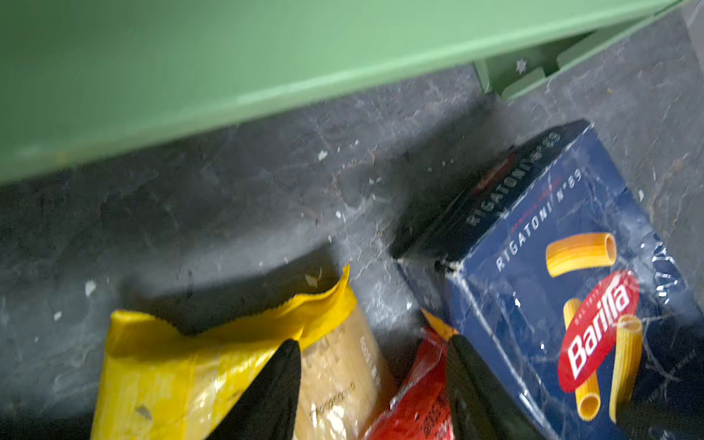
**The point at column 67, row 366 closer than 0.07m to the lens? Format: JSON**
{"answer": false}

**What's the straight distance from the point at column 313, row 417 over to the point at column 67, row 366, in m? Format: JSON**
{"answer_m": 0.122}

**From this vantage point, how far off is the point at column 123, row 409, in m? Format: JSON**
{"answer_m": 0.141}

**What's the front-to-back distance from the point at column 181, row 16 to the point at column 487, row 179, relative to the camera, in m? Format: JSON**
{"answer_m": 0.131}

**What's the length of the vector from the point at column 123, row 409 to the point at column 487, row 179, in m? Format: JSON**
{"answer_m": 0.221}

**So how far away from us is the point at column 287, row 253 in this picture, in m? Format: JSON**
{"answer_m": 0.187}

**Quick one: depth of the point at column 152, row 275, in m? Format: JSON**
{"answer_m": 0.170}

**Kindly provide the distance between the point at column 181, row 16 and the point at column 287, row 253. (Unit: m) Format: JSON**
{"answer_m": 0.139}

